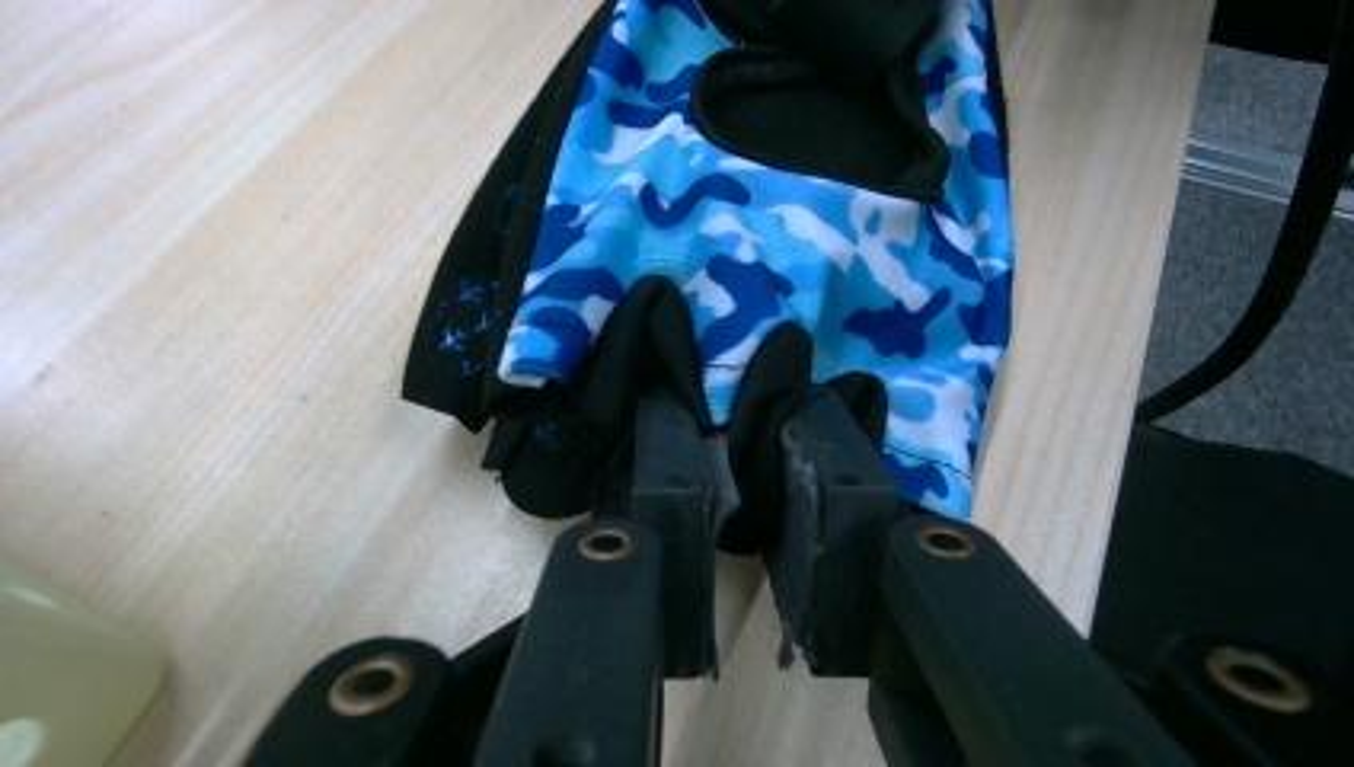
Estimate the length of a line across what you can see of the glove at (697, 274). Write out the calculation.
Actual size: about 8.4 cm
Endpoints: (439, 274), (1010, 274)
Apparent size = 1010 - 439 = 571 px
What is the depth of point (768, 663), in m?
0.105
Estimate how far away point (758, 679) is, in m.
0.104
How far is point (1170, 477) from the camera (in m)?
0.229
